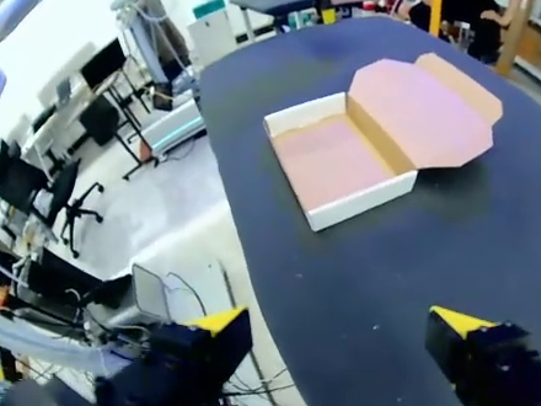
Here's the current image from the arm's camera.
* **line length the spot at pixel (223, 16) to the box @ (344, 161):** 110 in
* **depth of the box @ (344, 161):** 14 in
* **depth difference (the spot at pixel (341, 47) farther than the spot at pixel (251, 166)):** 7 in
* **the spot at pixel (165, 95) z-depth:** 62 in
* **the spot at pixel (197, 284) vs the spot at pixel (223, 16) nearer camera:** the spot at pixel (197, 284)
